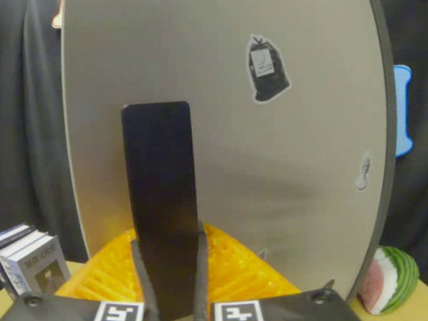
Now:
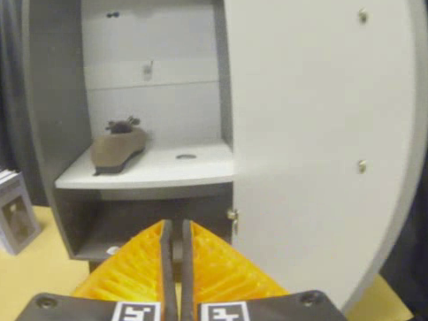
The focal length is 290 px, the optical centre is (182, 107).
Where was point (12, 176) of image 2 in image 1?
[46, 240]
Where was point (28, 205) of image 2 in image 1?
[64, 267]
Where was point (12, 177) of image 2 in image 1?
[46, 241]
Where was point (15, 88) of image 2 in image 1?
[44, 128]
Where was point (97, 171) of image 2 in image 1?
hidden
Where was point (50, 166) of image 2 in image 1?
hidden
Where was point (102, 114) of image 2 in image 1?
hidden
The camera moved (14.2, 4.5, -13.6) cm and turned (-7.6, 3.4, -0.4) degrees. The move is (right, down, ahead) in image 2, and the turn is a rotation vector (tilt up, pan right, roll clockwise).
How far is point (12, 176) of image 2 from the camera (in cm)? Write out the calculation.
Match in image 1: (46, 240)
Lens distortion: too large to triangulate
Depth by eye ≈ 69.5 cm
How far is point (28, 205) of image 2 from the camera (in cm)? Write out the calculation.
Match in image 1: (64, 267)
Lens distortion: too large to triangulate
Depth by eye ≈ 74.7 cm
